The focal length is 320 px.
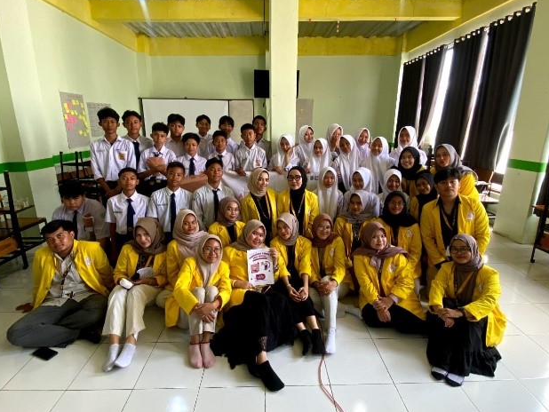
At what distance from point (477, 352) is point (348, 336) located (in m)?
0.85

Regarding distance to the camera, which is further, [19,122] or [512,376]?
[19,122]

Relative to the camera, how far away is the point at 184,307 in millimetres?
2244

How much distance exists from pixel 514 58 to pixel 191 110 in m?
6.66

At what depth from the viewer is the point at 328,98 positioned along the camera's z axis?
8426 millimetres

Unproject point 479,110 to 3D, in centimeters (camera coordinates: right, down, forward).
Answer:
(338, -158, 526)

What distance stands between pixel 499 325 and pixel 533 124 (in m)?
3.18

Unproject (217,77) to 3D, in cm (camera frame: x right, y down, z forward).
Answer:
(-147, -329, 823)

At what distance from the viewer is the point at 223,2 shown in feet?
18.5

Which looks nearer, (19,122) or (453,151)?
(453,151)

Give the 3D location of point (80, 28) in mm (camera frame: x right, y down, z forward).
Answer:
(-3262, -2979, 5424)

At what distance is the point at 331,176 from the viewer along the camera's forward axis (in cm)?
321

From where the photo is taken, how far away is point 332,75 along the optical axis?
8294 millimetres

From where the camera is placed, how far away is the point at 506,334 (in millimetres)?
2454

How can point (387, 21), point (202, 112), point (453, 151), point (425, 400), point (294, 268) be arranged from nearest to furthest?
point (425, 400), point (294, 268), point (453, 151), point (387, 21), point (202, 112)

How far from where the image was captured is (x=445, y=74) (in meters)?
6.52

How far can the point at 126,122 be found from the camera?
363 cm

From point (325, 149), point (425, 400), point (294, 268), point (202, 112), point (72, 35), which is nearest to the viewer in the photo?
point (425, 400)

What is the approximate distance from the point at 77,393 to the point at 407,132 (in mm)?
3996

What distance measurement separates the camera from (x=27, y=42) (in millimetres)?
4115

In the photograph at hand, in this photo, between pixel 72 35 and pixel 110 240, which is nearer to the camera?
pixel 110 240

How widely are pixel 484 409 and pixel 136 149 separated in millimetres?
3811

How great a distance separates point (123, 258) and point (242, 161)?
76.9 inches
